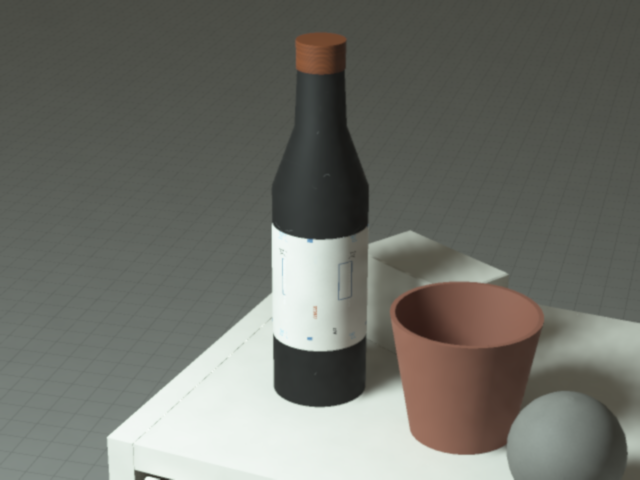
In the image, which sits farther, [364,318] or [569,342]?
[569,342]

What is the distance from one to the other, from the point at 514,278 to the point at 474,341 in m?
0.919

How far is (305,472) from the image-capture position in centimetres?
88.4

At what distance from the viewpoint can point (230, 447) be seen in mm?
909

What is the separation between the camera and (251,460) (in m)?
0.896

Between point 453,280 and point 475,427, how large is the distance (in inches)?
4.81

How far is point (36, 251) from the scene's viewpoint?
1927 mm

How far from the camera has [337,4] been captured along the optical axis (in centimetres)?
310.9

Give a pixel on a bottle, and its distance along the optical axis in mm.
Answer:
(320, 239), 910 mm

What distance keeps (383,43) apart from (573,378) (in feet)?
6.240

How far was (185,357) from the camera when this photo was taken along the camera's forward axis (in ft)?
5.443

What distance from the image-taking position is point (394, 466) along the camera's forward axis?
0.890 meters

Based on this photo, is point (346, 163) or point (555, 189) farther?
point (555, 189)

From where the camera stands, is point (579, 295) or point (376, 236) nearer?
point (579, 295)

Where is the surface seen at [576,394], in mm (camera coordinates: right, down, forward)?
(142, 85, 835)

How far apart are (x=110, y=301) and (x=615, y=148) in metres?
0.888

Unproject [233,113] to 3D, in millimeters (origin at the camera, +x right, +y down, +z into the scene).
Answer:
(-140, -205, 2447)

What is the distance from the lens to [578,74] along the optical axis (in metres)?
2.656
